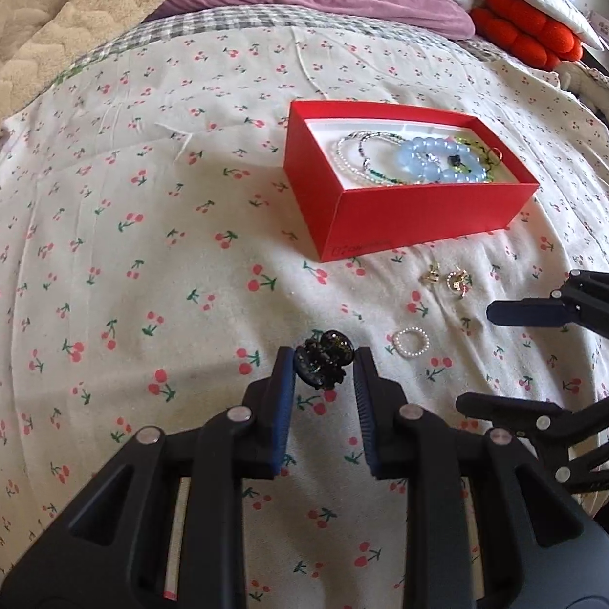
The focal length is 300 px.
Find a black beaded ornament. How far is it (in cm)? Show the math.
Location: (323, 358)
Edge pixels: (305, 339), (343, 377)
Size in pixels = sqrt((343 - 305)^2 + (377 - 339)^2) = 54 px
Actual size: about 2.2 cm
Depth = focal length * actual size / size in pixels = 300 * 2.2 / 54 = 12.2 cm
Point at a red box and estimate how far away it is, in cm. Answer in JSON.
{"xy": [413, 208], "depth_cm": 16.0}
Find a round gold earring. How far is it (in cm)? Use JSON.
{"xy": [456, 282], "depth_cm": 18.9}
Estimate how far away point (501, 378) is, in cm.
15.9
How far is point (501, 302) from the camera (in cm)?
16.5
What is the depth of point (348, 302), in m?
0.168
